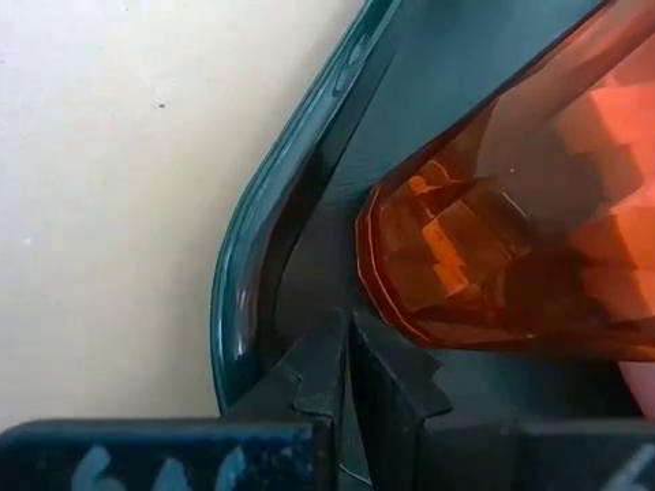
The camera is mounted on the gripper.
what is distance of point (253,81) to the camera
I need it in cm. 14.4 centimetres
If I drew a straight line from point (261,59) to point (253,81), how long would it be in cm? 0.9 centimetres
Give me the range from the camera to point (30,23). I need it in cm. 11.5 centimetres
